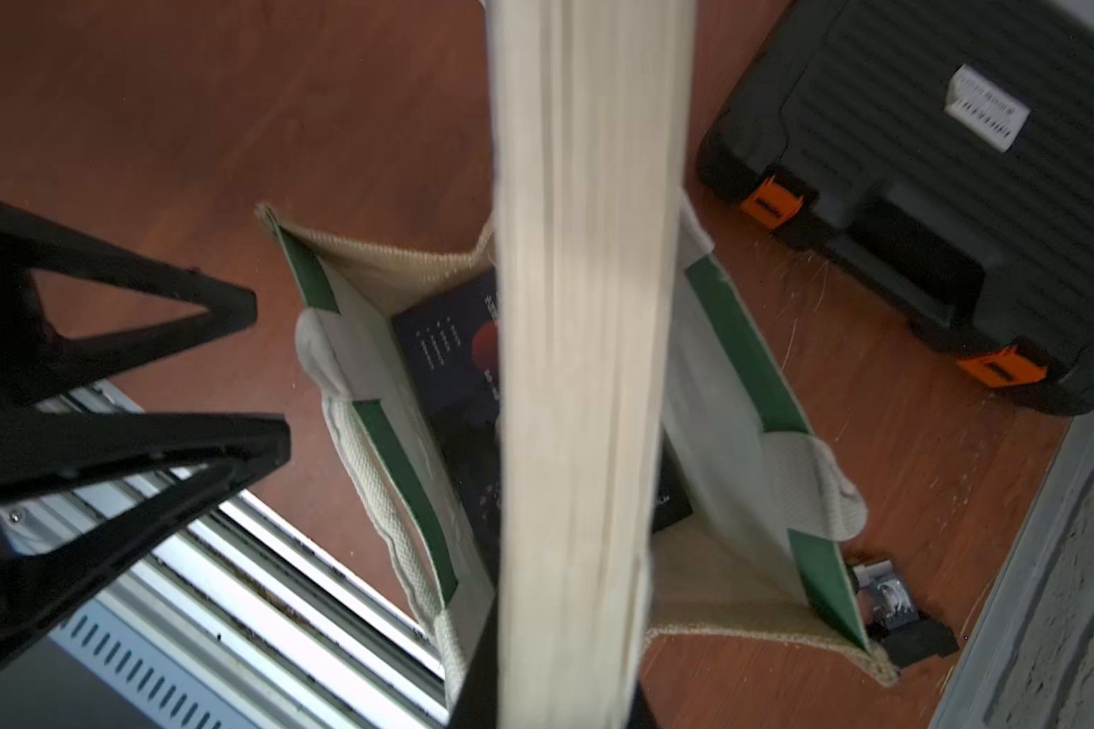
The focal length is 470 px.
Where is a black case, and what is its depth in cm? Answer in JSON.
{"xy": [960, 170], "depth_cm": 37.3}
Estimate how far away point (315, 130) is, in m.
0.429
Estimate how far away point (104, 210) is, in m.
0.414
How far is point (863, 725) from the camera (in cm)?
39.6
